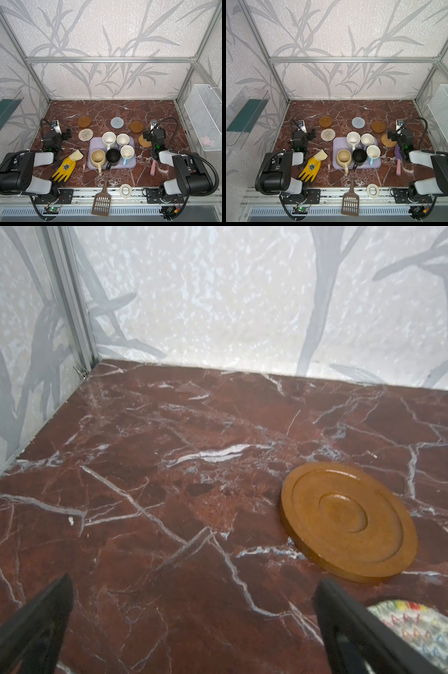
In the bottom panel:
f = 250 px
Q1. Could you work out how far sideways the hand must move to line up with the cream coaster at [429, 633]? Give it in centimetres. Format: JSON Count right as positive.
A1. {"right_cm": 15.7}

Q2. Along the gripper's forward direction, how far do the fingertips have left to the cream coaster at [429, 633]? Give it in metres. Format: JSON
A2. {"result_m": 0.034}

